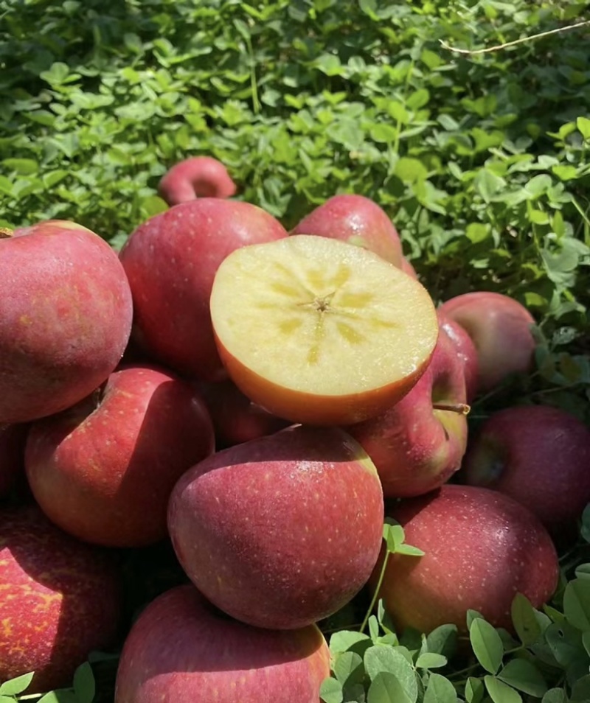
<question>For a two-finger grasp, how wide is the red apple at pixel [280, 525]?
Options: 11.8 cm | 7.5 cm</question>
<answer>7.5 cm</answer>
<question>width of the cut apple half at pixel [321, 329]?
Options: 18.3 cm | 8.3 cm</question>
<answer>8.3 cm</answer>
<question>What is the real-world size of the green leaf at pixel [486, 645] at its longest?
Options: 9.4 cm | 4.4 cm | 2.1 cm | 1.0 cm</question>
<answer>2.1 cm</answer>
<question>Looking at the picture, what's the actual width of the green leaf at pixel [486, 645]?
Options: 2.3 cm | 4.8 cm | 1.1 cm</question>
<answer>1.1 cm</answer>
